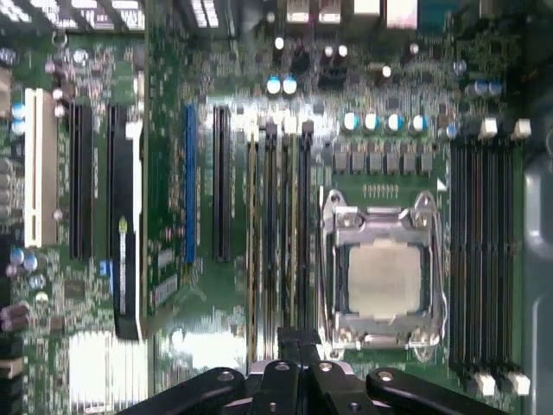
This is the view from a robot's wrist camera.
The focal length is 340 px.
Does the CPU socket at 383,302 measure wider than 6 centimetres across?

yes

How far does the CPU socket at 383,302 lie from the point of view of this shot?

Estimated at 20.1 centimetres.

